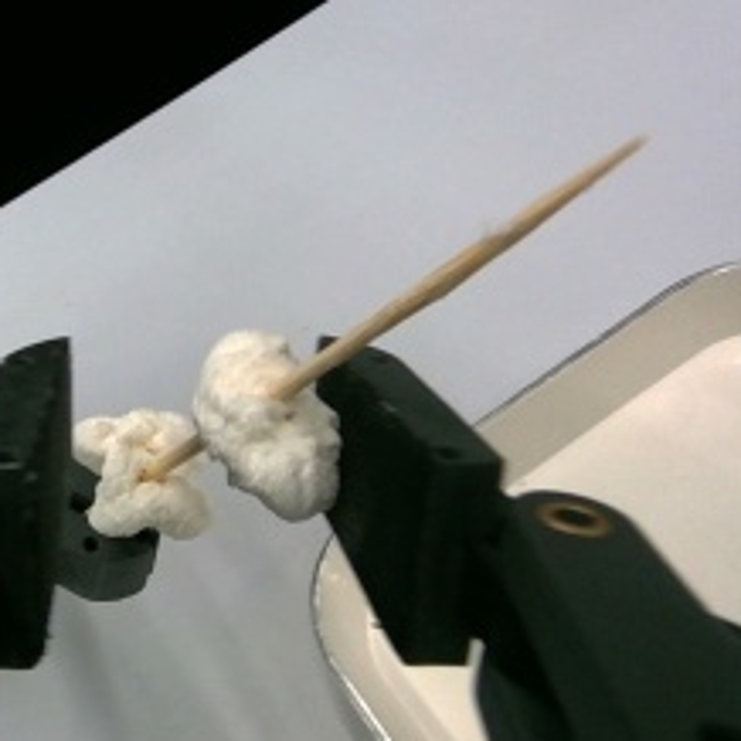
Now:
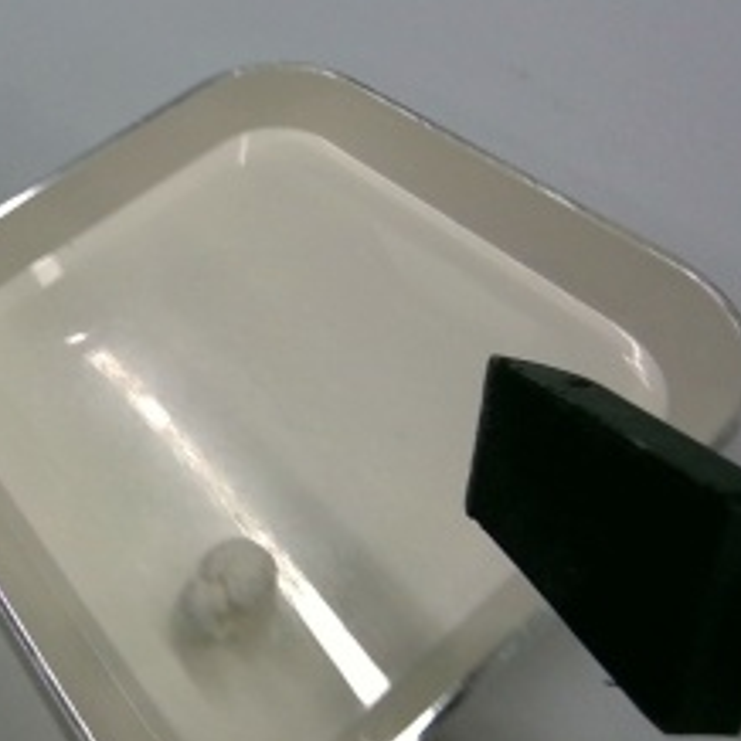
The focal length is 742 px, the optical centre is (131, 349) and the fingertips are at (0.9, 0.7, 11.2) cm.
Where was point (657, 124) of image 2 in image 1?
out of view
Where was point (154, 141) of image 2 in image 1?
[620, 358]
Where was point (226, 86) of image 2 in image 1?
[708, 285]
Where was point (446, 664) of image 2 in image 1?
out of view
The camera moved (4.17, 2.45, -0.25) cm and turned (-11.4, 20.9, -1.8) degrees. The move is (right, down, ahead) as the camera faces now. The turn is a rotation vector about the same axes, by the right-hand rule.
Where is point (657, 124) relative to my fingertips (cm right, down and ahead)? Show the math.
In image 1: out of view, so can't triangulate
Depth by eye ≈ 19.8 cm
Right of the camera ≈ 14.2 cm
Down from the camera ≈ -6.1 cm
From the fingertips = (right, down, depth) - fingertips = (14.2, -6.1, 19.8) - (0.9, 0.7, 11.2) = (13.3, -6.8, 8.6) cm
Between the fingers? no
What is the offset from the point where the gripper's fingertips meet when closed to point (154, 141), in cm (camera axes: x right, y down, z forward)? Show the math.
In image 1: (620, 358)
Lens distortion: small
Corrected for the turn = (620, 358) rotated by (11.4, -20.9, 1.8) degrees = (301, 226)
Shift in x = 301 - 154 = 147 px
Pixels from centre = 301 - 131 = 170 px
Depth = (focal length × move right - pixels from centre × move ahead) / shift = (742 × 4.17 - 170 × (-0.25)) / 147 = (3094.14 - (-42.5)) / 147 = 3136.64 / 147 = 21.3 cm
Right of the camera = (x - centre x) × depth / focal length = (154 - 131) × 21.3 / 742 = 0.7 cm
Down from the camera = (y - centre y) × depth / focal length = (141 - 349) × 21.3 / 742 = -6.0 cm
From the fingertips = (right, down, depth) - fingertips = (0.7, -6.0, 21.3) - (0.9, 0.7, 11.2) = (-0.2, -6.7, 10.1) cm
Between the fingers? no
